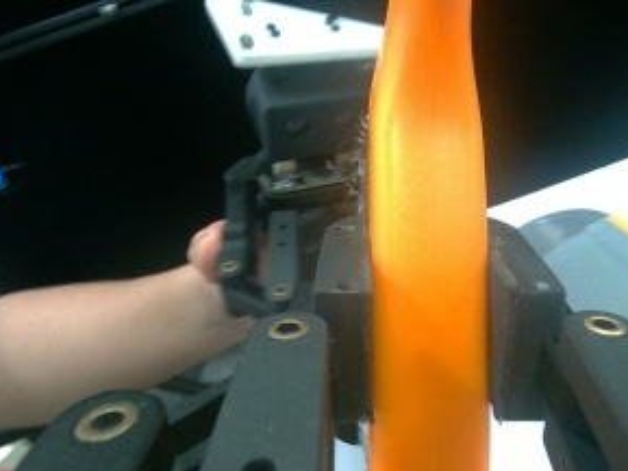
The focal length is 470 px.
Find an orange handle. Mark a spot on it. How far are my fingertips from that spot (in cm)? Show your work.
Where the fingertips would meet: at (421, 287), depth ~ 11.2 cm
Orange handle: at (426, 194), depth ~ 7.7 cm
Ahead = object depth - fingertip depth = 7.7 - 11.2 = -3.5 cm
Right of the fingertips ~ -0.2 cm
Down from the fingertips ~ -1.7 cm
Straight-line distance = sqrt(ahead**2 + right**2 + down**2) = sqrt((-3.5)**2 + (-0.2)**2 + (-1.7)**2) = 3.9 cm
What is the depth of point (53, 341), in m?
0.334
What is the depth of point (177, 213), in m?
0.968
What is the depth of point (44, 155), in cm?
86.1
